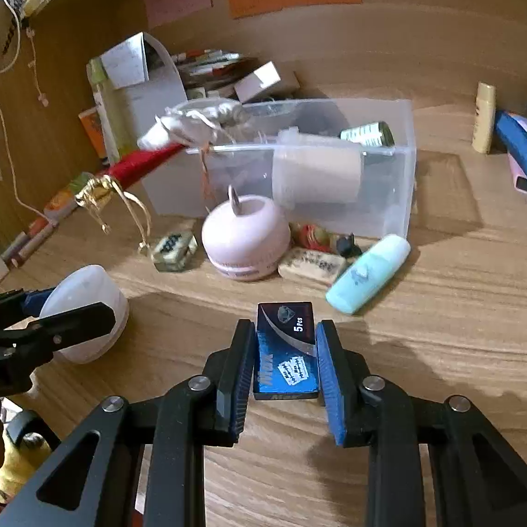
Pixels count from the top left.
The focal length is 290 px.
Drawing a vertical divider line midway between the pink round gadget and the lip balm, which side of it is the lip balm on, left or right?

right

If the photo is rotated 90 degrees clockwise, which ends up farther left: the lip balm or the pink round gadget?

the pink round gadget

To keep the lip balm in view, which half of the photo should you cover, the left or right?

left

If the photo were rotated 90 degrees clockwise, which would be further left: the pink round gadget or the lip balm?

the pink round gadget

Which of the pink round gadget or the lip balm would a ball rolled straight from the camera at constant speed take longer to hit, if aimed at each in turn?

the lip balm

